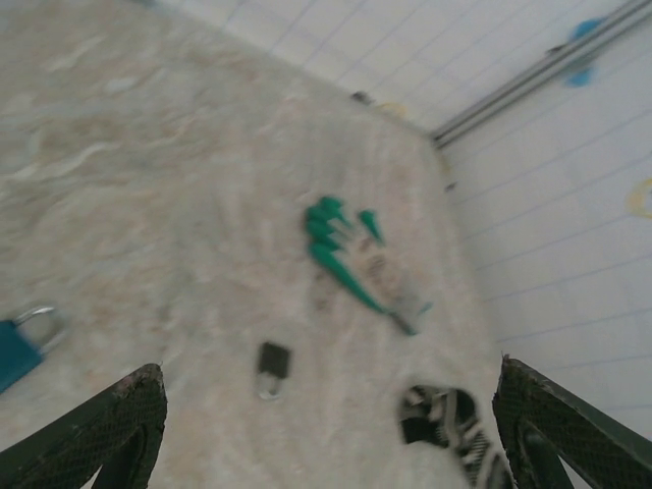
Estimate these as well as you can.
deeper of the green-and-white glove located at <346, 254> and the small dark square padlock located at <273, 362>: The green-and-white glove
